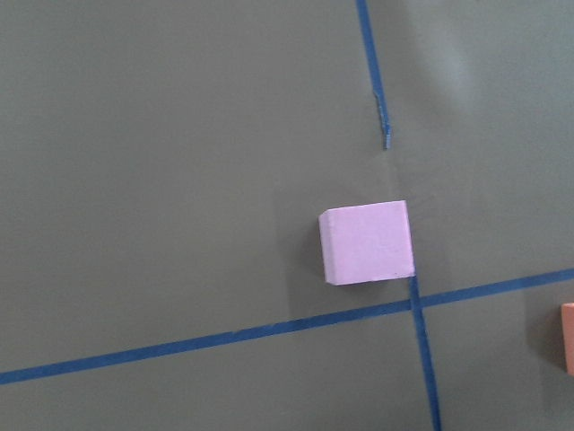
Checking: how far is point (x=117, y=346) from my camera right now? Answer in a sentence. From the viewpoint of this photo, point (x=117, y=346) is 35.6 cm away.
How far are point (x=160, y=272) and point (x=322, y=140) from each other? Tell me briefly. As the crow flies, point (x=160, y=272) to point (x=322, y=140) is 18.8 cm.
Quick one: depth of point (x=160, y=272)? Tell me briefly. The camera depth at point (x=160, y=272) is 36.5 cm.
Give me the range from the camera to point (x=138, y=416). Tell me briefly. From the lens, point (x=138, y=416) is about 35.1 cm away.
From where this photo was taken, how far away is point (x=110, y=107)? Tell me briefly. The depth of point (x=110, y=107) is 37.8 cm.
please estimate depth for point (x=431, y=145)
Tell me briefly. The range from the camera to point (x=431, y=145) is 39.2 cm.
